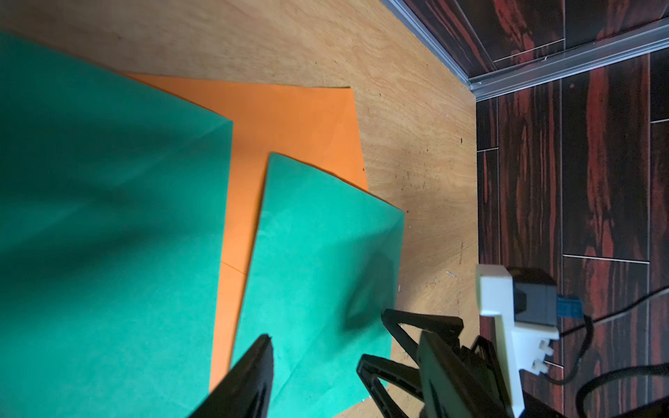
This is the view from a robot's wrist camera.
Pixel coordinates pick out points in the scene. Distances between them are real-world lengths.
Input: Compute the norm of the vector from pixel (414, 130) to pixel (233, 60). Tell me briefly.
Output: The real-world distance between pixel (414, 130) and pixel (233, 60) is approximately 238mm.
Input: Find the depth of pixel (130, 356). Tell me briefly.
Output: The camera is separated from pixel (130, 356) by 109mm.
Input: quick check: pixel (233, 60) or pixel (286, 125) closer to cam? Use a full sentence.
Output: Of pixel (233, 60) and pixel (286, 125), the lower depth value goes to pixel (233, 60).
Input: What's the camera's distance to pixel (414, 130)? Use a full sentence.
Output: As far as I can tell, pixel (414, 130) is 316mm from the camera.
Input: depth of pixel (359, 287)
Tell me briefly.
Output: The distance from the camera to pixel (359, 287) is 230mm.
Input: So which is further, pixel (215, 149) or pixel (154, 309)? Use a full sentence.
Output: In this photo, of pixel (215, 149) and pixel (154, 309), the more distant one is pixel (215, 149).
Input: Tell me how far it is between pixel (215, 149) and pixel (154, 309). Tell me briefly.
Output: Between pixel (215, 149) and pixel (154, 309), the distance is 84mm.
